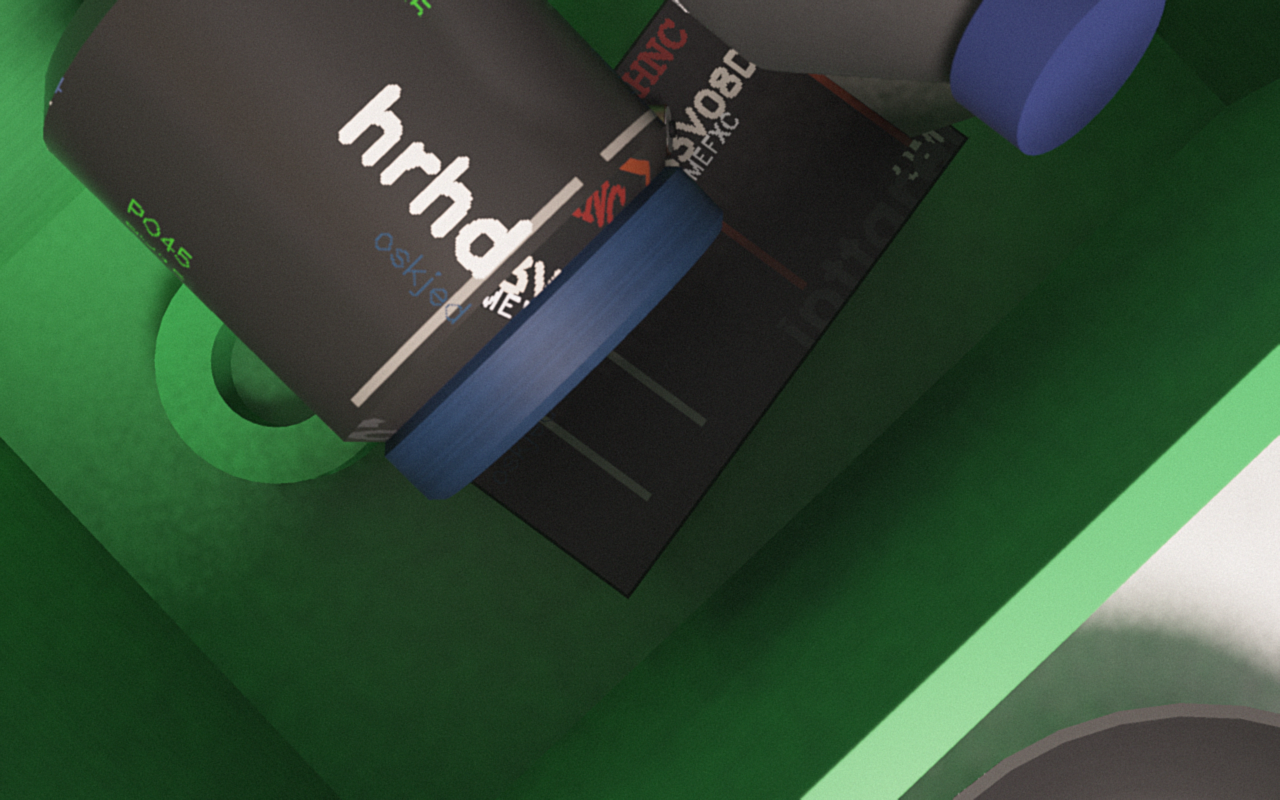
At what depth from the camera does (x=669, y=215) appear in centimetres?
26.5

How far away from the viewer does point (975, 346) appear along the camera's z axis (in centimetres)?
39.9

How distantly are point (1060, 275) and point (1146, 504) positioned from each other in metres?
0.208

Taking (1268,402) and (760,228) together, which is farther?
(760,228)

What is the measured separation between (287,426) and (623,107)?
17.0cm

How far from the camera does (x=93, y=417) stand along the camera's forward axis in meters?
0.402

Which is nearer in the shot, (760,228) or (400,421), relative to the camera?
(400,421)

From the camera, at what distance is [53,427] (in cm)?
40.2

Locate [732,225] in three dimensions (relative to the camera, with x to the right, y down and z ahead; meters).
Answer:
(0.019, -0.036, 0.330)

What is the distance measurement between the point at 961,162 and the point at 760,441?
88 millimetres

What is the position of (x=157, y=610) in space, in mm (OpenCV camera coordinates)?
(-121, 53, 398)

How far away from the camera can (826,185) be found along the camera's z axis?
12.98 inches

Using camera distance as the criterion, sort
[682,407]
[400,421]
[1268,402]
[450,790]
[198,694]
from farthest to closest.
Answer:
[450,790]
[198,694]
[682,407]
[400,421]
[1268,402]

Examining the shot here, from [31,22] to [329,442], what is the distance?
0.119 m

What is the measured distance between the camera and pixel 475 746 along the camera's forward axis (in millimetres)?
401

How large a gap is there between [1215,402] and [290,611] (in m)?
0.272

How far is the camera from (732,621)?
13.31 inches

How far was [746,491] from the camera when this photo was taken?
40.2 cm

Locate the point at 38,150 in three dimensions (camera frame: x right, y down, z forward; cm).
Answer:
(-13.8, -5.7, 36.3)

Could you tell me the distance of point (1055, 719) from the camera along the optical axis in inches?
15.92

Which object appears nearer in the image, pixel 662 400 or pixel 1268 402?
pixel 1268 402

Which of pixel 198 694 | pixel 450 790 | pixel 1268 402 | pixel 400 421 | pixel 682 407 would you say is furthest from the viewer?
pixel 450 790

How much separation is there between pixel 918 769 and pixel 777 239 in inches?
6.45
